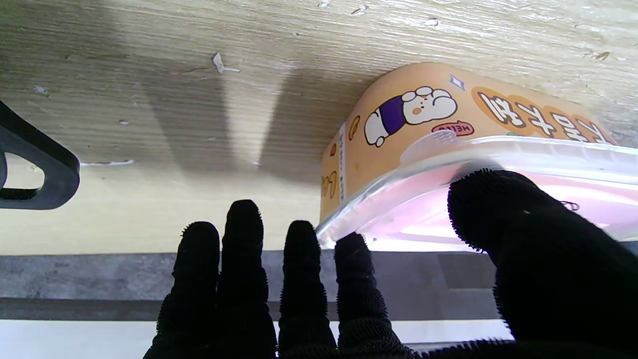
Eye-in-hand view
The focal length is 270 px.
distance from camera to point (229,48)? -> 105 mm
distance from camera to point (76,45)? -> 100 mm
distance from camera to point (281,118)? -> 143 mm
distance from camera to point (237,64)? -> 112 mm
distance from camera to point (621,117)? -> 161 mm
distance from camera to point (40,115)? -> 130 mm
